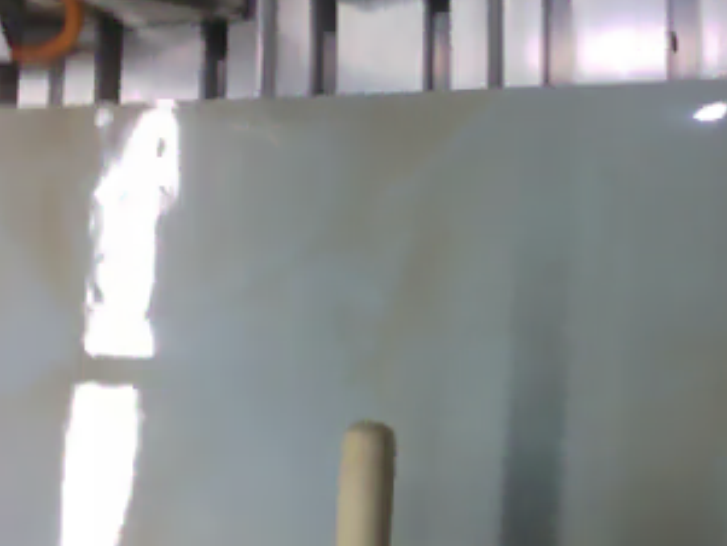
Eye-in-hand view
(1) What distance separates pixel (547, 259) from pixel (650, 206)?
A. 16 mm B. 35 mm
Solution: B
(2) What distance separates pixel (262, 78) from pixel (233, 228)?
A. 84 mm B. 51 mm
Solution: B
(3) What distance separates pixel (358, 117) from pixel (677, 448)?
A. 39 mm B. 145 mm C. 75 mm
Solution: B
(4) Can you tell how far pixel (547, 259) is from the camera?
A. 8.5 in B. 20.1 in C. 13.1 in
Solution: C
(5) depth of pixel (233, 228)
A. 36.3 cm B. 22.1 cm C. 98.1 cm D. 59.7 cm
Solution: A
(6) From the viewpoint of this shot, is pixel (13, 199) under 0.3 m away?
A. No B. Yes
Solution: A
